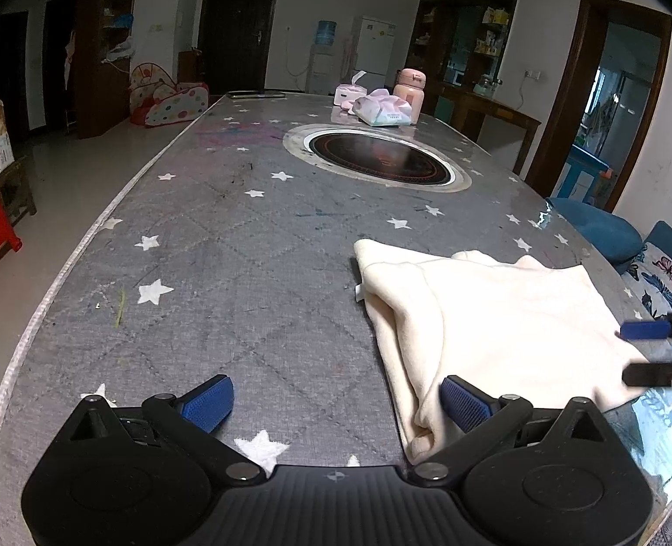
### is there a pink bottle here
yep

